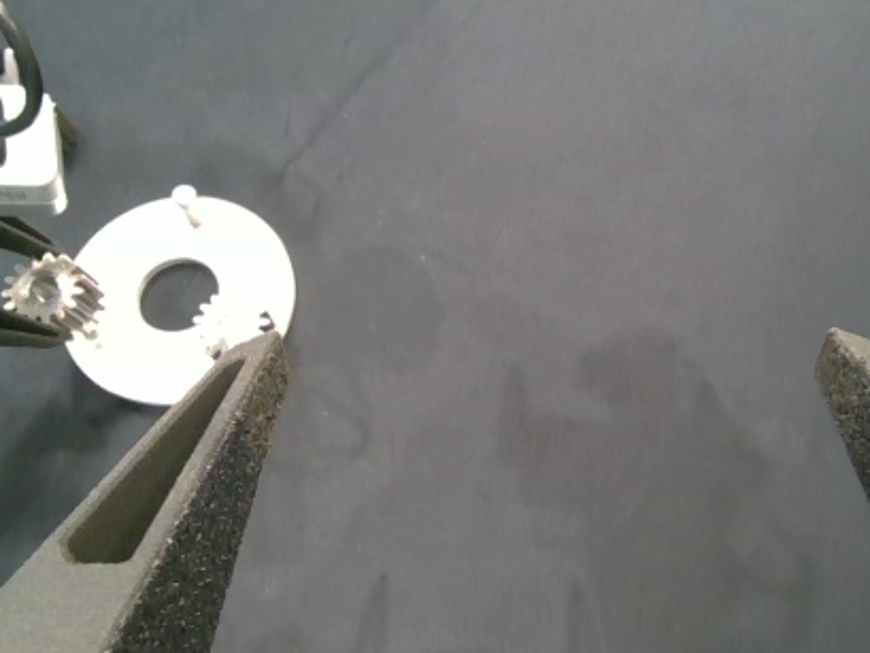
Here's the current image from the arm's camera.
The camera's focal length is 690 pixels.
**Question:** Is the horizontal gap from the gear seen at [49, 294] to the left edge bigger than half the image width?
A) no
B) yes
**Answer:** A) no

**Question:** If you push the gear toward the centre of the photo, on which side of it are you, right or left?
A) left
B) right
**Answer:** A) left

